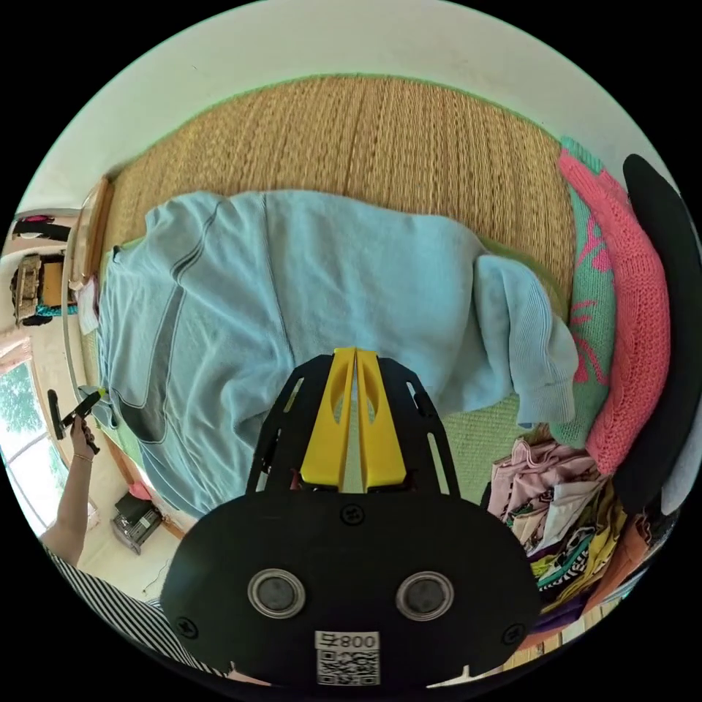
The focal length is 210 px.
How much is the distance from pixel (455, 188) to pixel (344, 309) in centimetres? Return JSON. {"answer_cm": 18.4}
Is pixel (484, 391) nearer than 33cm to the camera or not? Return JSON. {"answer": true}
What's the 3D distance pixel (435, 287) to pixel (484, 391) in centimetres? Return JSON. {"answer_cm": 12.2}
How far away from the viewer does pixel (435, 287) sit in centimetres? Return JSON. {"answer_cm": 18.2}
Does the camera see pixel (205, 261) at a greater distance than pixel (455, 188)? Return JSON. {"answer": true}
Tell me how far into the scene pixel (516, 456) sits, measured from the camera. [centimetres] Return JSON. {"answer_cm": 21.8}
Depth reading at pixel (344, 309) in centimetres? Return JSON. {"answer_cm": 21.0}
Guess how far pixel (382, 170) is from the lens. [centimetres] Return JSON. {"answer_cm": 16.8}
